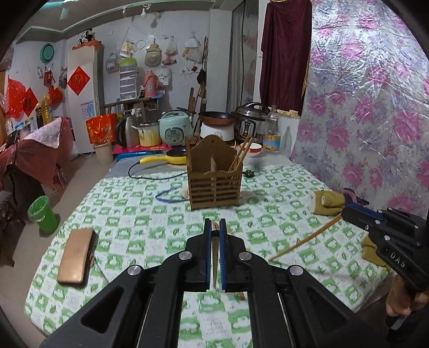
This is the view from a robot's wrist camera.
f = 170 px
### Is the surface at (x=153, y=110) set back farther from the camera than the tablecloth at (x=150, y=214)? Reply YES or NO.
YES

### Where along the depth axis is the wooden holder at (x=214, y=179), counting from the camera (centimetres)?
approx. 43 cm

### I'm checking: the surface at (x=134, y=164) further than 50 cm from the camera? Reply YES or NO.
YES

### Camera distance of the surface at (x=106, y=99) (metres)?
approx. 1.91 m

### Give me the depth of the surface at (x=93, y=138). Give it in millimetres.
approx. 1605 mm

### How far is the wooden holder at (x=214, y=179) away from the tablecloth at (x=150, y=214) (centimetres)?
approx. 20 cm

